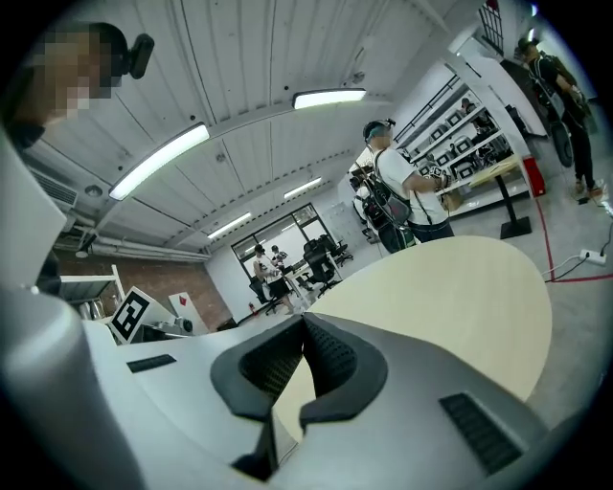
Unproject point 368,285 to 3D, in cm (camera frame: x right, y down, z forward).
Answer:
(35.0, 23.1, 73.0)

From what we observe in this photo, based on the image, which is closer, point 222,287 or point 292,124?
point 292,124

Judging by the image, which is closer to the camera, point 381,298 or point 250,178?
point 381,298

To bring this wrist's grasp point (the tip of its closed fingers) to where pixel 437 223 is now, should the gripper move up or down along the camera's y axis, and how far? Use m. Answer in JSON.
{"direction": "up", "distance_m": 0.193}

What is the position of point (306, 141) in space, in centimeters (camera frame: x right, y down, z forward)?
(7.5, -221.1, 276.3)

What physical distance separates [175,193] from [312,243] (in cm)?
267.2

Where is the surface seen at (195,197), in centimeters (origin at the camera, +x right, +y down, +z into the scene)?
(-209.2, -88.5, 237.5)

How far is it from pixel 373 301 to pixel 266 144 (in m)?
2.804

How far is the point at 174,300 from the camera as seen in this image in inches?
70.06

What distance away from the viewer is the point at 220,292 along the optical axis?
4.585m

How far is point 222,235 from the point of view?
15.660 feet

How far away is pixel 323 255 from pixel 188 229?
3286mm

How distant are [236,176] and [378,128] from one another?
261.3cm

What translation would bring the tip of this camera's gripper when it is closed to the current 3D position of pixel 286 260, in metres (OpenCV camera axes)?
(-0.371, 0.349, 3.139)

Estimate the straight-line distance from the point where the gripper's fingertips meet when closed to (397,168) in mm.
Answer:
1112

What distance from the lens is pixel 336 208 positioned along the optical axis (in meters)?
5.410

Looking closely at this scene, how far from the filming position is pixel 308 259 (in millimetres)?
2823

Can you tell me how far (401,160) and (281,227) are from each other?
453.7 cm

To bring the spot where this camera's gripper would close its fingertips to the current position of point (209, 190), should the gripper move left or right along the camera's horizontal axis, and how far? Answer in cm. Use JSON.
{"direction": "left", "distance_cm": 184.2}

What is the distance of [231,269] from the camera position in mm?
4779

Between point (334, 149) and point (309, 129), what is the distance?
4.871 ft

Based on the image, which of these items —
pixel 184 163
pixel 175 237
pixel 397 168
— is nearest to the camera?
pixel 397 168

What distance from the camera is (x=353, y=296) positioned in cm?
72.3

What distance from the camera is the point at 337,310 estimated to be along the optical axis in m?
0.687

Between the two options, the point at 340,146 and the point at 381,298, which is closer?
the point at 381,298

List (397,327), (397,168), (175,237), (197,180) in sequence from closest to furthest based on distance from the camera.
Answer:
(397,327) → (397,168) → (197,180) → (175,237)

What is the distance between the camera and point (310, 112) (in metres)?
1.999
